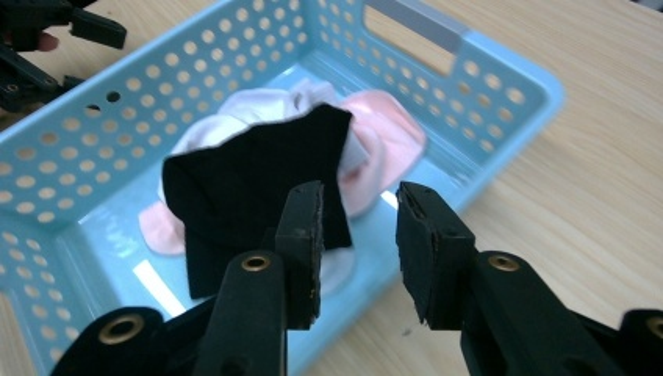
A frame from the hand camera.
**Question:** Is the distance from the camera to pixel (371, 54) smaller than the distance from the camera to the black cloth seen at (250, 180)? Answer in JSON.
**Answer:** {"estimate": false}

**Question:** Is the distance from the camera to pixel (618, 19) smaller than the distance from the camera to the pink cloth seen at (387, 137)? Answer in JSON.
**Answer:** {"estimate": false}

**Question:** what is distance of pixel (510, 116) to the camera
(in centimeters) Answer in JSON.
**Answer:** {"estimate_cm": 19.8}

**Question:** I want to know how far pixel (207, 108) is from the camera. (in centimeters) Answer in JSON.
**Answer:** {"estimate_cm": 27.3}

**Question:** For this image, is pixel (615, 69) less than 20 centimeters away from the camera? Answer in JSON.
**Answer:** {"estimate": false}

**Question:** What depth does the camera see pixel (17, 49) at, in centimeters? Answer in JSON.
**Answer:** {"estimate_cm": 28.2}

